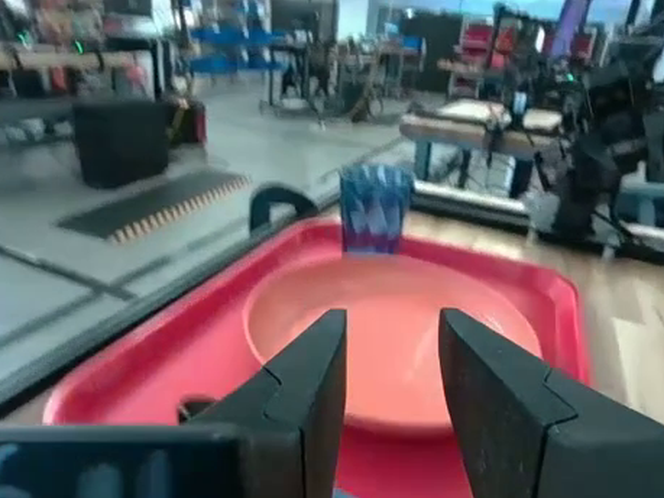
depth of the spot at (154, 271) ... 2.310 meters
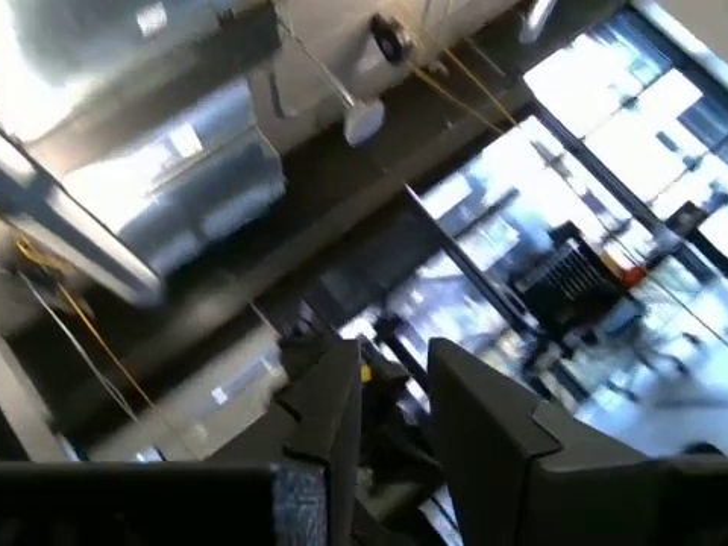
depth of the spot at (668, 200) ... 3.701 meters
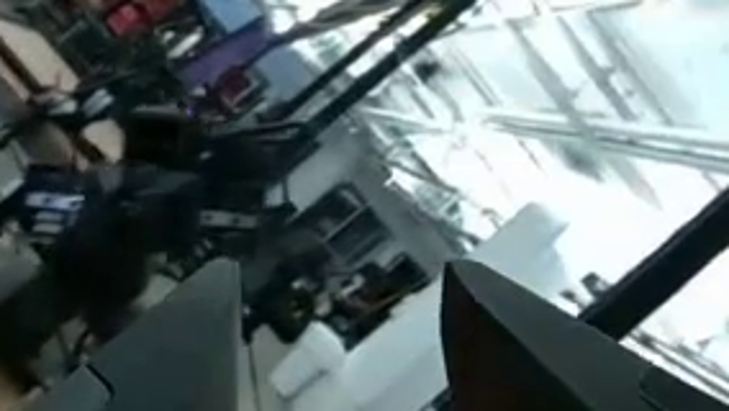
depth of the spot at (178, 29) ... 4.622 meters
